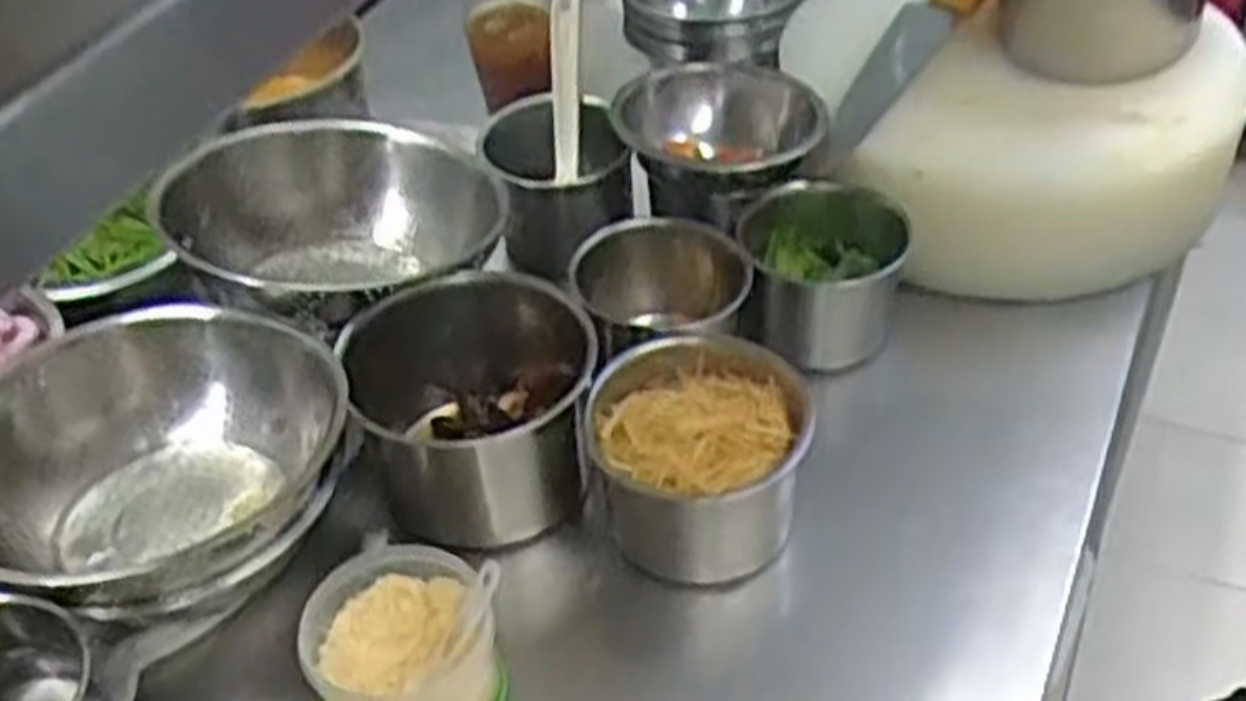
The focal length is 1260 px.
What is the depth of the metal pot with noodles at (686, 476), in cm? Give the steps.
Opposite edges: (703, 335), (703, 588)
Real size: about 15.5 cm
Size in pixels = 588 - 335 = 253 px
Depth = focal length * real size / size in pixels = 1260 * 15.5 / 253 = 77.2 cm
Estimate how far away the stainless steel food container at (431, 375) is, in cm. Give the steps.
Opposite edges: (472, 271), (474, 554)
Real size: about 17.5 cm
Size in pixels = sqrt((474 - 472)^2 + (554 - 271)^2) = 283 px
Depth = focal length * real size / size in pixels = 1260 * 17.5 / 283 = 77.9 cm
